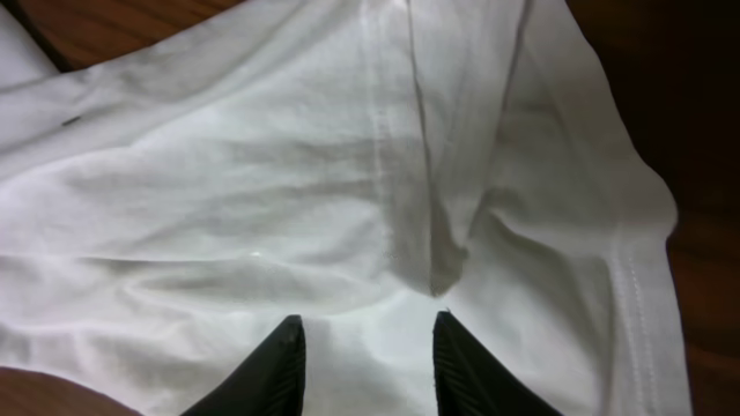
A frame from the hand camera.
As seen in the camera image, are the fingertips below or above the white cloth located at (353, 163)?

below

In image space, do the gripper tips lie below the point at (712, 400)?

no

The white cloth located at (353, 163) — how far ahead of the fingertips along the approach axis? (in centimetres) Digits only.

9.2

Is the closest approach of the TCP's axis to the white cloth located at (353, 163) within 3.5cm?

yes

